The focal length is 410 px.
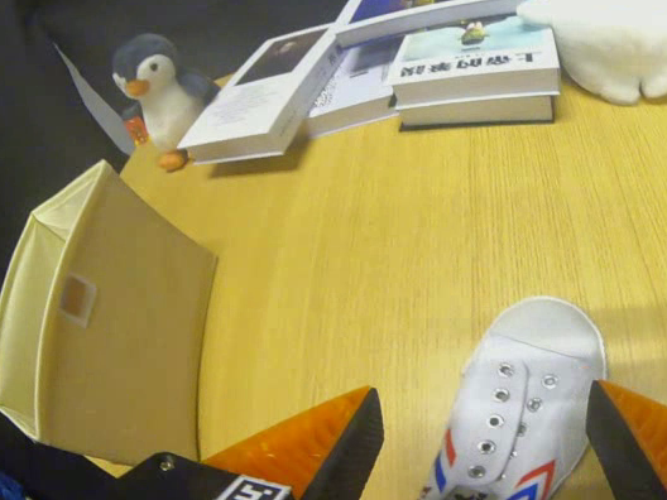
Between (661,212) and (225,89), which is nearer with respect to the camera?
(661,212)

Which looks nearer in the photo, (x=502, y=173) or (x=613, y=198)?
(x=613, y=198)

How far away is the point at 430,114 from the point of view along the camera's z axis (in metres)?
0.392

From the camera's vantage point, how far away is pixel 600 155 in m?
0.298

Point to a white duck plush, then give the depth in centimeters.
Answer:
[620, 22], 23.9 centimeters

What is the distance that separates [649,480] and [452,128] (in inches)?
15.64

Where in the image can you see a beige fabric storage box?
(97, 326)

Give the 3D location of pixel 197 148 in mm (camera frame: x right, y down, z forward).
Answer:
(-180, -138, 493)

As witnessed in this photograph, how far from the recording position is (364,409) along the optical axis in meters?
0.137

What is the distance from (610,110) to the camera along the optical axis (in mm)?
316

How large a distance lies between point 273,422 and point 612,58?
1.560 feet

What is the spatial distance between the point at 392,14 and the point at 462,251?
336 millimetres

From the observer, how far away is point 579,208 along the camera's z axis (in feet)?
0.938

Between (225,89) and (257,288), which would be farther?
(225,89)

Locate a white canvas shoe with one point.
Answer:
[500, 440]

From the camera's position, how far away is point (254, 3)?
0.683 meters

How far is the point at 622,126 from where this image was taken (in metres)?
0.301

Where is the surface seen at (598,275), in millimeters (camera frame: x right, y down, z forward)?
(187, 24, 253)

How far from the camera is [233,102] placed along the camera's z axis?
0.517 meters

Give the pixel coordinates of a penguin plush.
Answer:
[157, 94]

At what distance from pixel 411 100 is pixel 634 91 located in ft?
0.741
